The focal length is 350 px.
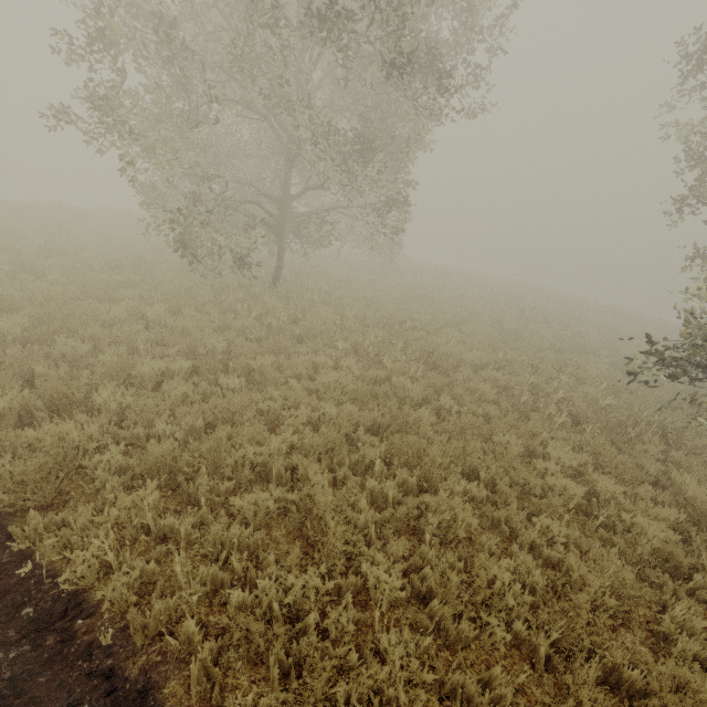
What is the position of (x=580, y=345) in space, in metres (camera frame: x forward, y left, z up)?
(15.43, -9.91, 0.36)

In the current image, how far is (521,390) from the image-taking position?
8523 mm

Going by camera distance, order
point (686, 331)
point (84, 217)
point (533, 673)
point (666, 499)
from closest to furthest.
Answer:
1. point (533, 673)
2. point (666, 499)
3. point (686, 331)
4. point (84, 217)

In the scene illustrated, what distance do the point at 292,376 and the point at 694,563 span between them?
7100 millimetres

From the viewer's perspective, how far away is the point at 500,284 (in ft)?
112

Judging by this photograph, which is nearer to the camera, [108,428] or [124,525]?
[124,525]

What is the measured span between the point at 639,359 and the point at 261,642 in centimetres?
928

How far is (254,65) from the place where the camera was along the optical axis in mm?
8609

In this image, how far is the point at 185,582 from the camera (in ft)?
10.8

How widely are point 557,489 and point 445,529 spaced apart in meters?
1.91

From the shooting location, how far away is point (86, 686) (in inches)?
106

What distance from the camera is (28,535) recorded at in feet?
11.5

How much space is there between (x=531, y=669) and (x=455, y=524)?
55.9 inches

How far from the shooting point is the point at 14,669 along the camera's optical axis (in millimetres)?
2699

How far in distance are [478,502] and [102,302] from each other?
32.9 ft

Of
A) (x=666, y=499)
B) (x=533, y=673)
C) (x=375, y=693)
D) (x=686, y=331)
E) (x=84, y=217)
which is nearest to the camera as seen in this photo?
(x=375, y=693)

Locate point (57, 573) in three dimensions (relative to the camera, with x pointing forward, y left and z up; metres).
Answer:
(3.34, 2.80, -2.08)

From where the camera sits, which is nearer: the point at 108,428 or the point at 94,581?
the point at 94,581

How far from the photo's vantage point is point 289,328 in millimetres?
9938

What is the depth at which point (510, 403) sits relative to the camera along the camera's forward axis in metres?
8.56

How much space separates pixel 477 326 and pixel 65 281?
13.8m

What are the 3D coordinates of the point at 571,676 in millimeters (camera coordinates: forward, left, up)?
(2898, -1789, -2649)

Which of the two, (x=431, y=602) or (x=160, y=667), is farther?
(x=431, y=602)
